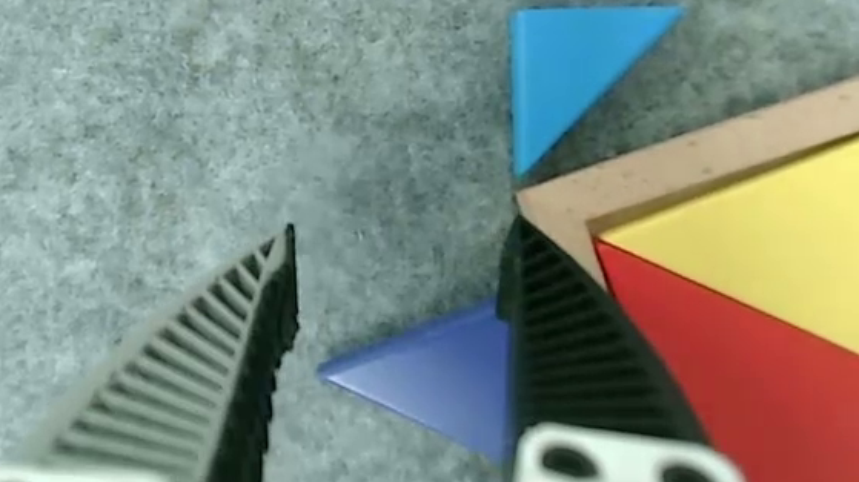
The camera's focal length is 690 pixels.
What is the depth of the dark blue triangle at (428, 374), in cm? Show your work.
True size ≈ 2.4 cm
Opposite edges: (408, 417), (459, 312)
Size in pixels = √((459 − 408)² + (417 − 312)²) = 117 px
Distance = focal length × true size / size in pixels = 690 × 2.4 / 117 = 14.2 cm
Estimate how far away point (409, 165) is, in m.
0.158
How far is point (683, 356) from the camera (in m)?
0.136
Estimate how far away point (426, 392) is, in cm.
14.5
